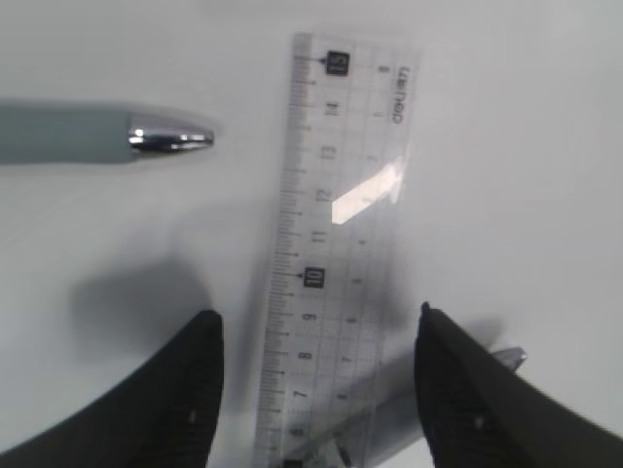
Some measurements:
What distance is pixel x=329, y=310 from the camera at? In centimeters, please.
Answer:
12.2 cm
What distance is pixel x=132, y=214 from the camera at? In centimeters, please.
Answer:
10.9 cm
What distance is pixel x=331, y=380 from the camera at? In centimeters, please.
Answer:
12.7 cm
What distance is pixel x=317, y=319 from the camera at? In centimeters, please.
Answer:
12.2 cm
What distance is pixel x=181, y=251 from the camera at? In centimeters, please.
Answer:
11.3 cm
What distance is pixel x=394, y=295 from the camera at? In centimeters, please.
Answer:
12.4 cm
